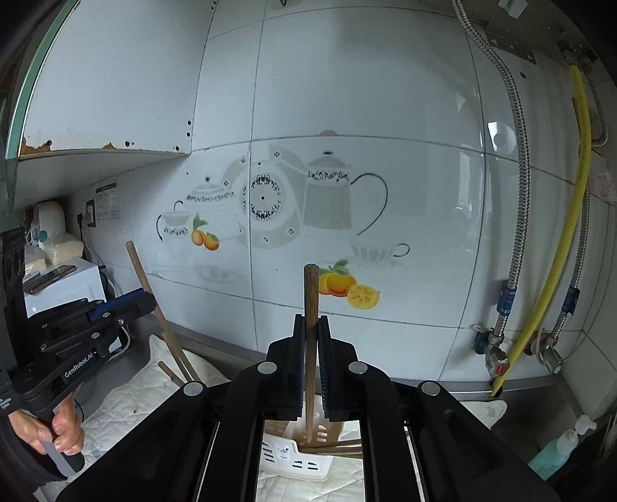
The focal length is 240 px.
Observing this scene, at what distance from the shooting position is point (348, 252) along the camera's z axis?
0.317 metres

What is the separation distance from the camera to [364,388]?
0.225 ft

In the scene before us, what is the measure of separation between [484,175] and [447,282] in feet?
0.516

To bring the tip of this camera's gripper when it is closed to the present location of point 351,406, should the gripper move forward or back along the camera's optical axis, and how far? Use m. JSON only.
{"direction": "back", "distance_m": 0.063}

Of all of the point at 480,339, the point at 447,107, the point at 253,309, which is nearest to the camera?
the point at 447,107

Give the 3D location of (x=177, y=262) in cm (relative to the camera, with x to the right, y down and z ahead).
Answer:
(-25.8, 0.0, 42.1)

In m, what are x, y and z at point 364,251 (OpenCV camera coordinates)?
(0.075, -0.014, 0.311)

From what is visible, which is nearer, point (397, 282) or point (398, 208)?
point (398, 208)

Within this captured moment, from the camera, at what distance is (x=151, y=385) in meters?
0.398

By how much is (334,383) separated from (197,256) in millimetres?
388

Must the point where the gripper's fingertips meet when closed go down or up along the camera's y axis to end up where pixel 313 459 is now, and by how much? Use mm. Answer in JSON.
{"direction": "down", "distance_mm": 216}

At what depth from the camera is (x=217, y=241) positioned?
0.376 m

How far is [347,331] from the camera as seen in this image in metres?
0.350

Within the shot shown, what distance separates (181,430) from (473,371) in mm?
431

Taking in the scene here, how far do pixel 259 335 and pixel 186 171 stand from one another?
321 millimetres

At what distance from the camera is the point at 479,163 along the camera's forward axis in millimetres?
229

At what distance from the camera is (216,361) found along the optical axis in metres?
0.423

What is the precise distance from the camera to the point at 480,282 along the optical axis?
268 millimetres

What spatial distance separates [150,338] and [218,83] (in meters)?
0.574

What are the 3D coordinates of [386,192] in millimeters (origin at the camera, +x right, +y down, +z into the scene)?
(100, -89, 280)

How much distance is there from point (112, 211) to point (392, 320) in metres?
0.694

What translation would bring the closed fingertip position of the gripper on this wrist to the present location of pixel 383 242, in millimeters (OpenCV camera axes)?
(98, -63, 170)

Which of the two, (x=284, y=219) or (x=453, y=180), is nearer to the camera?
(x=453, y=180)

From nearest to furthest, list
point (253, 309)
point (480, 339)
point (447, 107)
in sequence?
1. point (447, 107)
2. point (480, 339)
3. point (253, 309)

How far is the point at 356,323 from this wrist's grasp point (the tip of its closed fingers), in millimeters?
231

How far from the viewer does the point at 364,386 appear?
0.226ft

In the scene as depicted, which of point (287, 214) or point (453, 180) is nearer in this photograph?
point (453, 180)
